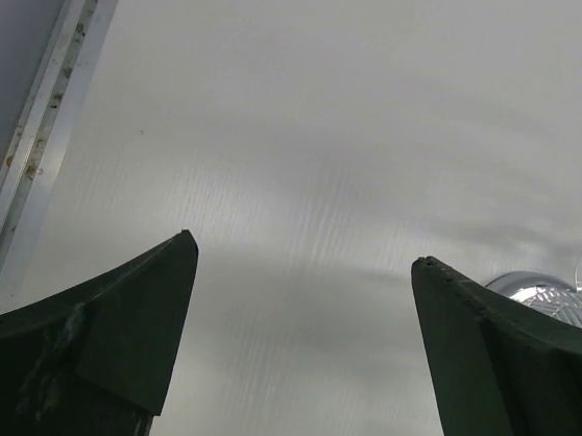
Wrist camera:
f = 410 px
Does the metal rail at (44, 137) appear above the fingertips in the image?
Yes.

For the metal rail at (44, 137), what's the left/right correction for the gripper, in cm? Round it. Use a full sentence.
The sideways correction needed to align the end effector with the metal rail at (44, 137) is 21 centimeters left.

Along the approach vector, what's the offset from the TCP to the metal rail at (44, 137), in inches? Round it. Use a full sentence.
The along-axis distance from the fingertips to the metal rail at (44, 137) works out to 7 inches.

